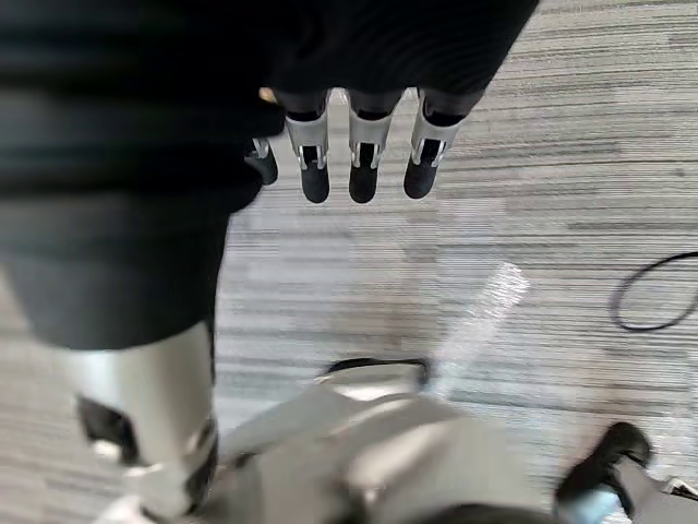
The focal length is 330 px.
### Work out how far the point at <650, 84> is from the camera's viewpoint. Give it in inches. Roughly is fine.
Close to 19 in.

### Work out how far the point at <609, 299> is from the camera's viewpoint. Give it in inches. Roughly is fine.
Close to 19 in.

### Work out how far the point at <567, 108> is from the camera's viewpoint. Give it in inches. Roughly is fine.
Close to 20 in.

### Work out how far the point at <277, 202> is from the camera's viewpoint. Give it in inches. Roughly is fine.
Close to 23 in.

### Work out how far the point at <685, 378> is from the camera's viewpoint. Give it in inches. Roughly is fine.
Close to 18 in.

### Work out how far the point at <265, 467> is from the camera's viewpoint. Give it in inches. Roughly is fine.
Close to 7 in.

